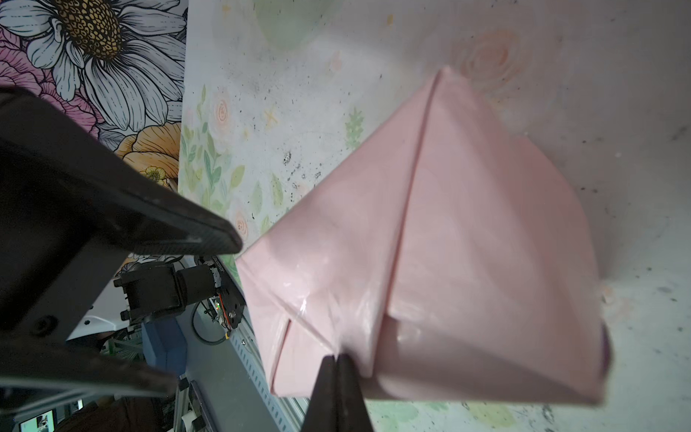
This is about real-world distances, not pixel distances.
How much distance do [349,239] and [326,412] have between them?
0.046m

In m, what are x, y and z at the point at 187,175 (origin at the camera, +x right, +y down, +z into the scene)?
(-0.348, -0.081, 0.537)

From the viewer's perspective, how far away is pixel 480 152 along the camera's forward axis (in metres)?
0.063

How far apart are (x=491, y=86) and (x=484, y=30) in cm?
3.4

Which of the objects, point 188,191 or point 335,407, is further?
point 188,191

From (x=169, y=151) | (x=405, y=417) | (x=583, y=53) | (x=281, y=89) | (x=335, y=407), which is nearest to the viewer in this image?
(x=335, y=407)

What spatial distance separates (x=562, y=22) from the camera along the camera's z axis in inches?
5.81

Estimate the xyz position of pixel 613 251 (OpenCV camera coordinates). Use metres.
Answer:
(0.145, 0.018, 0.141)

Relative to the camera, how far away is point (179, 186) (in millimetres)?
576

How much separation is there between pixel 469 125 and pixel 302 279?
0.077 metres

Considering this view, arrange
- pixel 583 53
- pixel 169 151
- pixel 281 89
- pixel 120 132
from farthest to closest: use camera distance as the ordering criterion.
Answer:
1. pixel 169 151
2. pixel 120 132
3. pixel 281 89
4. pixel 583 53

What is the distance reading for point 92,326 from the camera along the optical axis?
0.999 feet

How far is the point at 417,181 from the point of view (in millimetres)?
69

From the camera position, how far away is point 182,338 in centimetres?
66.4

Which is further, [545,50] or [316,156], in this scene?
[316,156]

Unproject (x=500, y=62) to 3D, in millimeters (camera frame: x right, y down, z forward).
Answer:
(98, -91, 166)

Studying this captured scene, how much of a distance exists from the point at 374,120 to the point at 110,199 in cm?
19.5

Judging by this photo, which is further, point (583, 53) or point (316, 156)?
point (316, 156)

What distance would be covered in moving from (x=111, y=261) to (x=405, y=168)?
0.456 feet

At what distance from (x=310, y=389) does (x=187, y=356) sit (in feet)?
2.541

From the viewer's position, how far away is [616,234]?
139 millimetres

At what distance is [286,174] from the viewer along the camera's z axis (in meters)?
0.316

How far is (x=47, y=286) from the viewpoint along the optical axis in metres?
0.092
